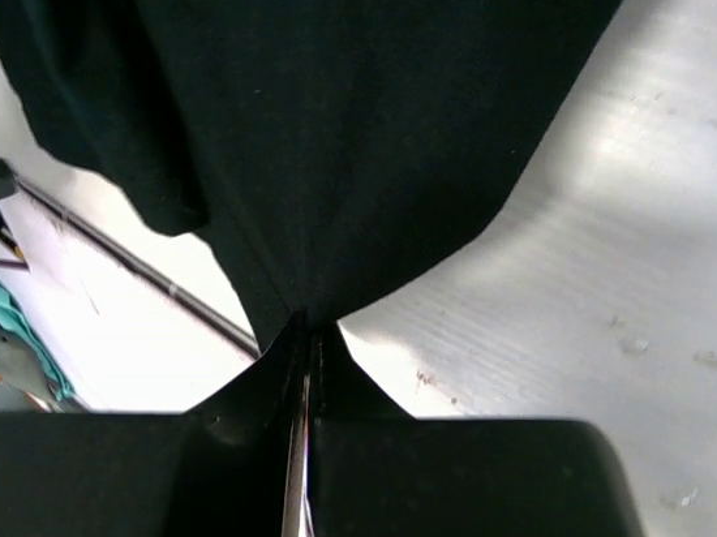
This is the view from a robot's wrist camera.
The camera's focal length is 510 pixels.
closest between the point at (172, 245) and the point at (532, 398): point at (532, 398)
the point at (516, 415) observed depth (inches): 6
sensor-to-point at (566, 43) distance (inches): 4
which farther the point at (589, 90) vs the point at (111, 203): point at (111, 203)
